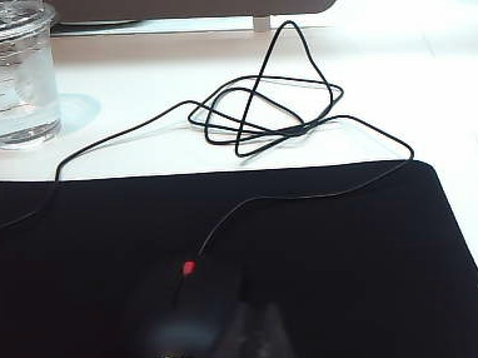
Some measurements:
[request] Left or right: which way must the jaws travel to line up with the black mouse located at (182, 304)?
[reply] left
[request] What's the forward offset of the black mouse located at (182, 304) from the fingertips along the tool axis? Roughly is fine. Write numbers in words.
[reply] twelve centimetres
